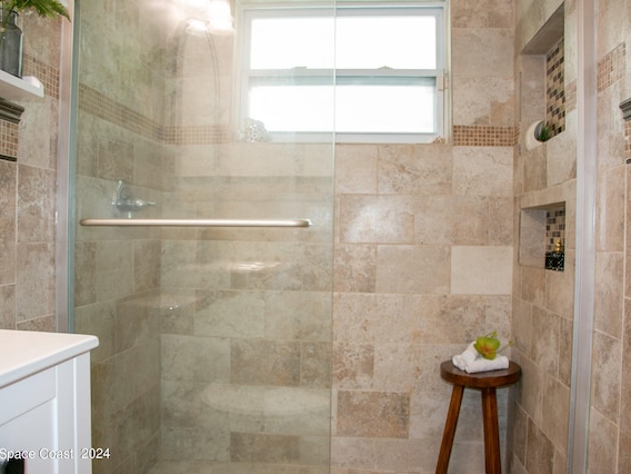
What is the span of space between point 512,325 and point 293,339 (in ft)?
3.74

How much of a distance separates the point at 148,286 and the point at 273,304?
1.44 ft

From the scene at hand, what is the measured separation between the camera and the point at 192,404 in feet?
4.64

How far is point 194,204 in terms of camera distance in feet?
4.55

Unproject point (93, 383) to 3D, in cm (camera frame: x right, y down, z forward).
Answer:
(-76, 50, 141)

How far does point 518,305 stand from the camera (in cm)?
190

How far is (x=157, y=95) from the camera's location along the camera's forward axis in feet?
4.62

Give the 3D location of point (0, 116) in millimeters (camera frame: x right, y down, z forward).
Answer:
(-928, -355, 1213)

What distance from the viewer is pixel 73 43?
4.91ft

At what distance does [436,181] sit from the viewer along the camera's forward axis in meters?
1.98

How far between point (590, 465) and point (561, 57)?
1495 millimetres

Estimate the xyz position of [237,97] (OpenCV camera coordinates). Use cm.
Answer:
(-26, -46, 138)

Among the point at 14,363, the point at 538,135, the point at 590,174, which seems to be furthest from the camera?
the point at 538,135

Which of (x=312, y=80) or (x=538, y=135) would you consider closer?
(x=312, y=80)

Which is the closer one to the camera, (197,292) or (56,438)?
(56,438)

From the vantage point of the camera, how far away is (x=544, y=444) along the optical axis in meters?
1.58

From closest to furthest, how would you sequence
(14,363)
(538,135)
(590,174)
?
(14,363)
(590,174)
(538,135)

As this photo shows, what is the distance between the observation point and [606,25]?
4.27 feet

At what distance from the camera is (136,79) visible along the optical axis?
4.70 ft

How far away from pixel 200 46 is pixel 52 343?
1.07m

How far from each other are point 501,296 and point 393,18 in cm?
154

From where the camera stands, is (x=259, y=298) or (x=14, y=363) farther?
(x=259, y=298)

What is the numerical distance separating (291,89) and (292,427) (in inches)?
44.9
